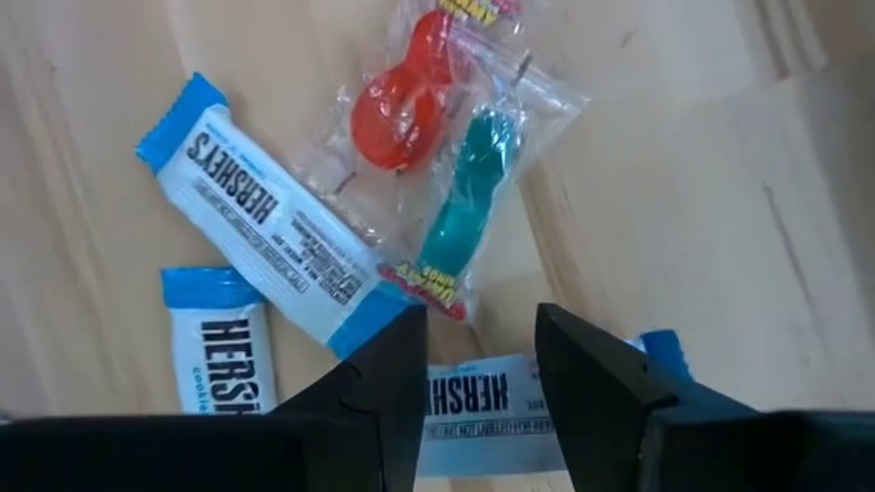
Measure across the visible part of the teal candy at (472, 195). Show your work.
Physical size: about 4.2 cm
Edge pixels: (443, 271), (503, 114)
Size in the image = sqrt((503 - 443)^2 + (271 - 114)^2) = 168 px
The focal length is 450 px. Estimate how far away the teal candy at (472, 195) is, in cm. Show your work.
Depth = focal length * physical size / size in the image = 450 * 4.2 / 168 = 11.2 cm
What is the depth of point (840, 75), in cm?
10.6
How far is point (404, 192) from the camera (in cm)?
12.5
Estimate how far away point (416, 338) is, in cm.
8.7
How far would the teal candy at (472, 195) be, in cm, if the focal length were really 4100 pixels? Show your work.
Depth = focal length * physical size / size in the image = 4100 * 4.2 / 168 = 102.5 cm
